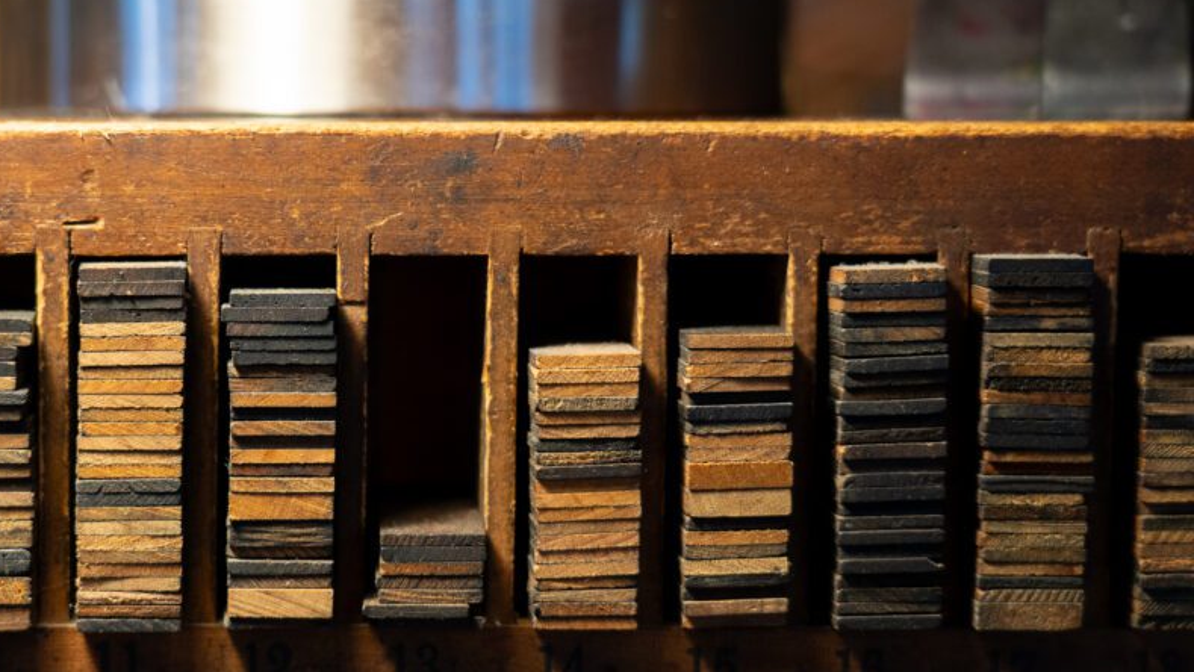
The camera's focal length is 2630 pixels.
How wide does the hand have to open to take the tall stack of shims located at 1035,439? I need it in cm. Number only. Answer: 1.7
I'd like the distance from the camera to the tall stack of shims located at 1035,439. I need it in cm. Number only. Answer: 39.8
